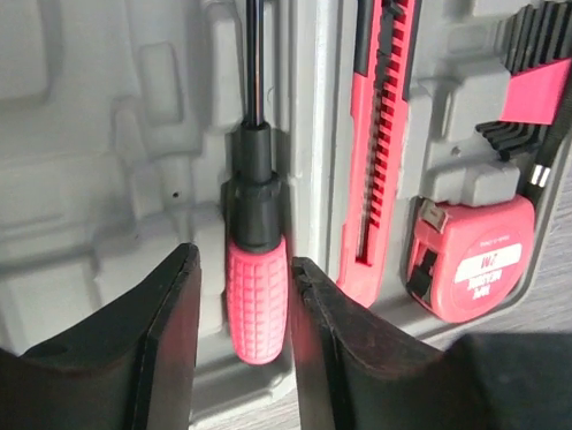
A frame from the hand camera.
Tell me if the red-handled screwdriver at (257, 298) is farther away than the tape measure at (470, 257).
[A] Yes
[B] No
[B] No

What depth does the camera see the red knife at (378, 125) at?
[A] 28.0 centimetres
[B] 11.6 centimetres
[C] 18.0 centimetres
[C] 18.0 centimetres

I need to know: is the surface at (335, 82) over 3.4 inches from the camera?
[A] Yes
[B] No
[A] Yes

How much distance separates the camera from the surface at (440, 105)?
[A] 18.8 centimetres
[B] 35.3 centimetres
[A] 18.8 centimetres

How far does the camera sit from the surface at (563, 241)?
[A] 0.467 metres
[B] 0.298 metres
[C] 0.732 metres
[B] 0.298 metres

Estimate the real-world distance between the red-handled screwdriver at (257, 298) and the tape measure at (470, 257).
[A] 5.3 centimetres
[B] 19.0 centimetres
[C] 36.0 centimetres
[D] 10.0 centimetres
[D] 10.0 centimetres

